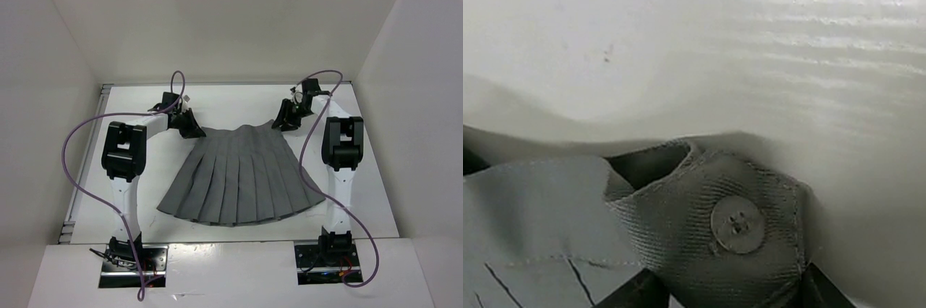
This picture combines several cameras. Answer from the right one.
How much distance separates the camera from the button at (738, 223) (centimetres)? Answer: The depth is 13.6 centimetres.
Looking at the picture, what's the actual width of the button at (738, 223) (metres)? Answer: Looks like 0.013 metres.
